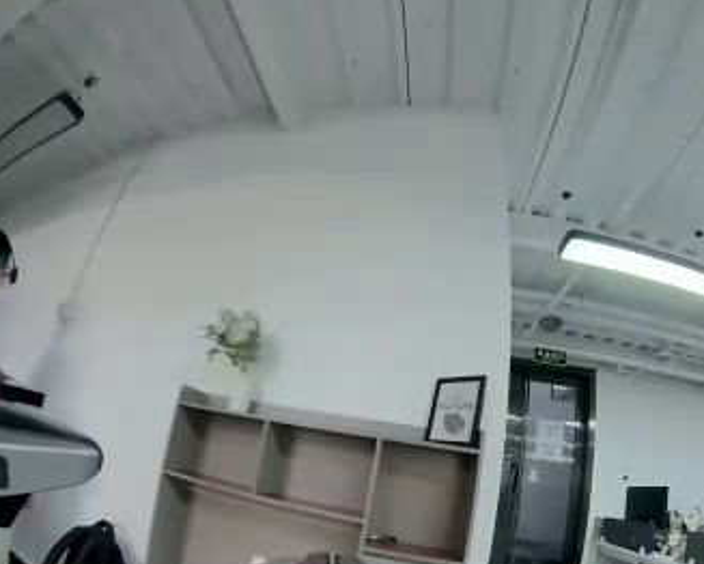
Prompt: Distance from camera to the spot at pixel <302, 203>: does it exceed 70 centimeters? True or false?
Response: true

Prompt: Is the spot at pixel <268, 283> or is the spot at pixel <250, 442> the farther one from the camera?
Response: the spot at pixel <268, 283>

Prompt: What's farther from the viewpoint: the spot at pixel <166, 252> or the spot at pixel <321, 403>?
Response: the spot at pixel <166, 252>

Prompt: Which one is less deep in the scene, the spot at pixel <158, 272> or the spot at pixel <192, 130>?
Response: the spot at pixel <158, 272>

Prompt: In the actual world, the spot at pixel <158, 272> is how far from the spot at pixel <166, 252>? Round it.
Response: approx. 12 centimeters

